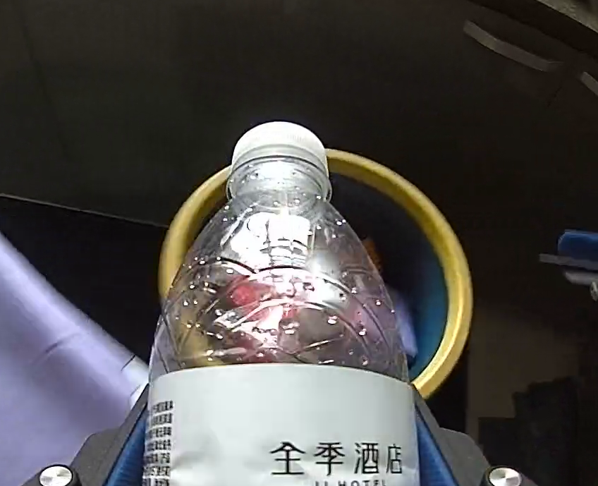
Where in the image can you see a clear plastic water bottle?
(283, 424)

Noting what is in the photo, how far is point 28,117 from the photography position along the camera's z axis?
72.4 centimetres

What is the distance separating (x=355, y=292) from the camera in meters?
0.096

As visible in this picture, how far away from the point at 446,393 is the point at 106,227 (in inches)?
36.19

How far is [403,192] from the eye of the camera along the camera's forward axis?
36.5 centimetres

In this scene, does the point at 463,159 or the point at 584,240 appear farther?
the point at 463,159

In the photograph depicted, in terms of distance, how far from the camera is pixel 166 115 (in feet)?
2.270

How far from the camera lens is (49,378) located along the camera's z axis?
19.3 centimetres

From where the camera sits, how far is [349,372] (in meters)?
0.080

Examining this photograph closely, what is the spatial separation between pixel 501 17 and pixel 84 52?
1.987 ft

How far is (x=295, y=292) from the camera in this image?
9.1 cm

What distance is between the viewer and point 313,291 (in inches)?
3.63

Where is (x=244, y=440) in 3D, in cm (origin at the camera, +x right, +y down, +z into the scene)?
(-1.0, 3.5, 7.1)

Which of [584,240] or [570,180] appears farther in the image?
[570,180]

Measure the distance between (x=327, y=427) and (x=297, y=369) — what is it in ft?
0.040

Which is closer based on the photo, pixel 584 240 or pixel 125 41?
pixel 584 240

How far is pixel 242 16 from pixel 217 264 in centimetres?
52.3

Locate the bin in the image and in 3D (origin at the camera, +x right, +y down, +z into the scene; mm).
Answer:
(453, 261), at (124, 13, 334)

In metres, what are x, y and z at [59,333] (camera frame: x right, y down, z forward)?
(-0.127, 0.046, 0.202)
